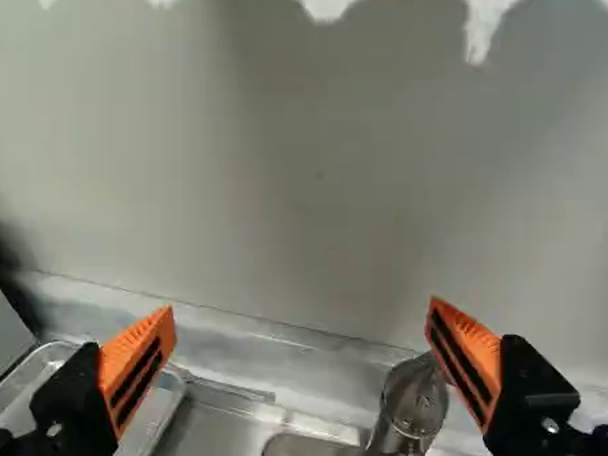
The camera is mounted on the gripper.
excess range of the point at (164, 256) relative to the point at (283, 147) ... 11 cm.
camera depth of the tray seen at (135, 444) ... 35 cm.
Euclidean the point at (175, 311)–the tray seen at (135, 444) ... 16 cm.
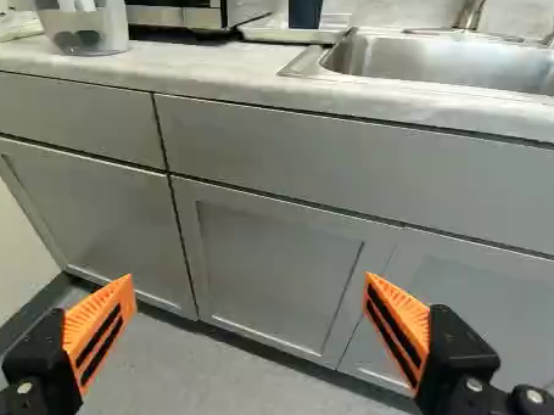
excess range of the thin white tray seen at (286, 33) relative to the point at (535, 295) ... 11 cm.
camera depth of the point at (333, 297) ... 68 cm.
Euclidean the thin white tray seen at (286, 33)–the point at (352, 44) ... 22 cm.
